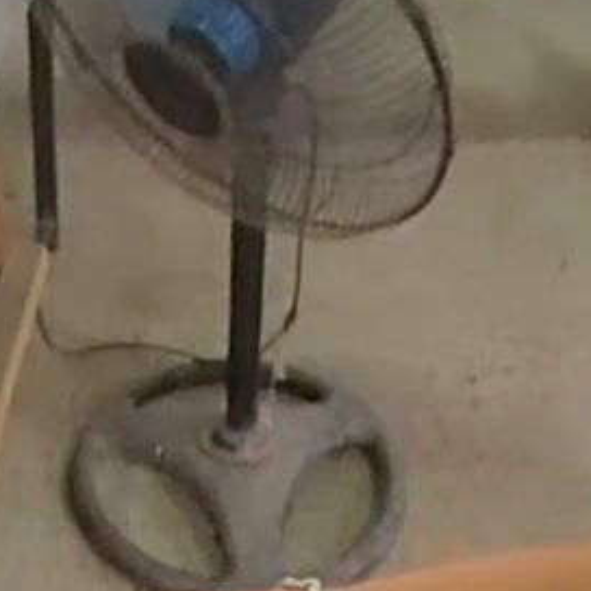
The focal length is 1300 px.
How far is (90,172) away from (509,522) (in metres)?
0.705

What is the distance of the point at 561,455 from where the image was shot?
151.6cm

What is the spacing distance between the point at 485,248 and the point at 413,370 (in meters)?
0.259

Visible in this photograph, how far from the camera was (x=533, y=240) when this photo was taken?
177.8cm

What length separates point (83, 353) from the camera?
1631 millimetres

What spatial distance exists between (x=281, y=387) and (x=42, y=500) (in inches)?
11.82

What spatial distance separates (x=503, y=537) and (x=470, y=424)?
144mm

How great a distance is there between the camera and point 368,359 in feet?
5.195

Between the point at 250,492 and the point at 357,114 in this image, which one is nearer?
the point at 357,114

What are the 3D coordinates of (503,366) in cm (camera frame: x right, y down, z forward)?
(25.3, 8.8, 162.7)

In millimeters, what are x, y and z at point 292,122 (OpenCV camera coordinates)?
(-4, -142, 1094)

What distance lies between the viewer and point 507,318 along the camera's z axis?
65.47 inches

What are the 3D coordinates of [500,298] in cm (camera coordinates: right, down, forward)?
(25.6, 0.6, 167.0)

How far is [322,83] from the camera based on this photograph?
1062 mm

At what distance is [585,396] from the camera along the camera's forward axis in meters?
1.599

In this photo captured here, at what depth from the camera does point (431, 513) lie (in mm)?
1462

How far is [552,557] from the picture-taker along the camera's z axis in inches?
15.17

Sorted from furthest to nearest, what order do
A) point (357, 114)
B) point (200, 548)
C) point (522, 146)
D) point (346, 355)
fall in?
1. point (522, 146)
2. point (346, 355)
3. point (200, 548)
4. point (357, 114)

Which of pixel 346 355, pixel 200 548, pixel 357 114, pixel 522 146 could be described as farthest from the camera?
pixel 522 146

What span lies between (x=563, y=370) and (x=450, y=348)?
139mm

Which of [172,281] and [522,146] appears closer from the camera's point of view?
[172,281]

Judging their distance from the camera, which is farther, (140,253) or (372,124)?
(140,253)

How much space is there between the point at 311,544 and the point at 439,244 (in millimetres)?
519
